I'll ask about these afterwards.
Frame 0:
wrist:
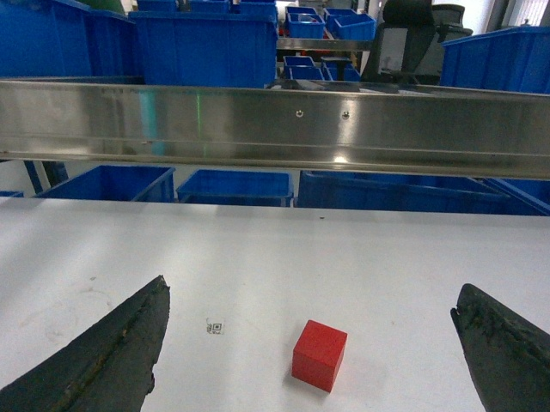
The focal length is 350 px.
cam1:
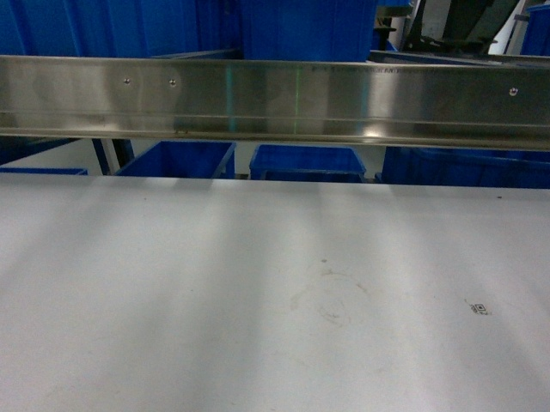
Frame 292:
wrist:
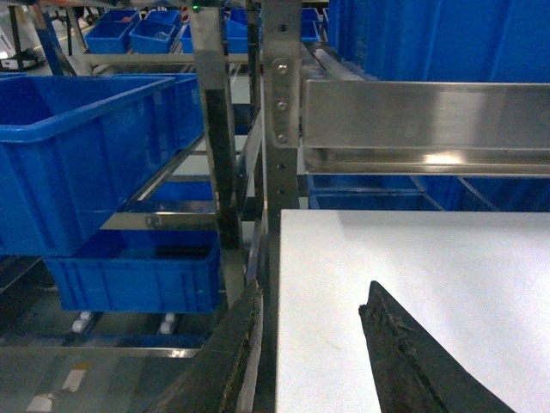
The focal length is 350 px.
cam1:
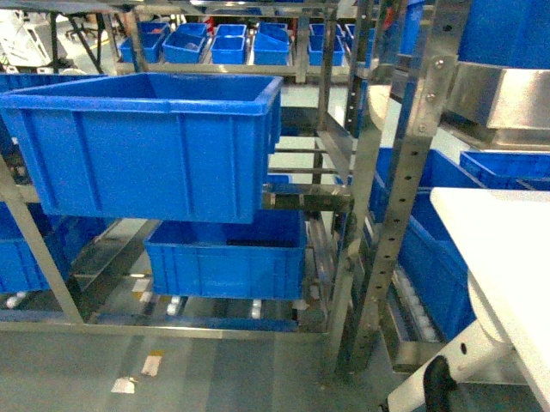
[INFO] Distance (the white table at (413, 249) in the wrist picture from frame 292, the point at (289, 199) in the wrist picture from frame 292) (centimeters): 23.9
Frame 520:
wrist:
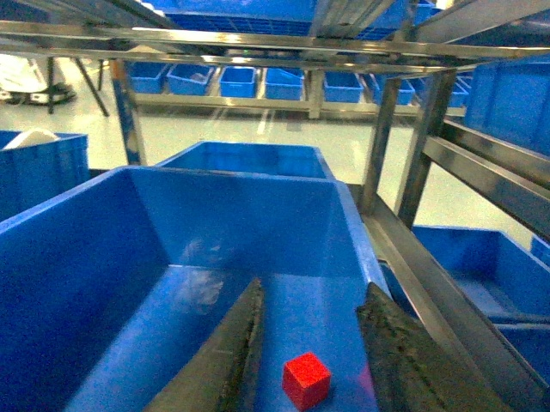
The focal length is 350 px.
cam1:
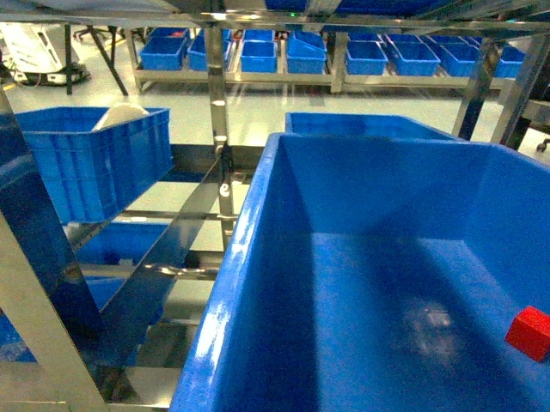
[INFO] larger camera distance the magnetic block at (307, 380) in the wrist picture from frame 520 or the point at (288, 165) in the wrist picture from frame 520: point at (288, 165) in the wrist picture from frame 520
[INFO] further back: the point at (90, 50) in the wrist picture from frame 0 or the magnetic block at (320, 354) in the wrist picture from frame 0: point at (90, 50) in the wrist picture from frame 0
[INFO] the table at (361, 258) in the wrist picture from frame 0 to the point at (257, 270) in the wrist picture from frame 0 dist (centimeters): 13.3
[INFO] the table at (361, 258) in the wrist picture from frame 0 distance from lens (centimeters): 44.0
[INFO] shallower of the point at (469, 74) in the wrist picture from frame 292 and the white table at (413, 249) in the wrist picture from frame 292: point at (469, 74) in the wrist picture from frame 292
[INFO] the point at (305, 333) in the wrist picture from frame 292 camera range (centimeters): 33.1
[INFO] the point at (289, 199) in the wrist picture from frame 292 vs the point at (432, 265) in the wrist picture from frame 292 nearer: point at (432, 265) in the wrist picture from frame 292
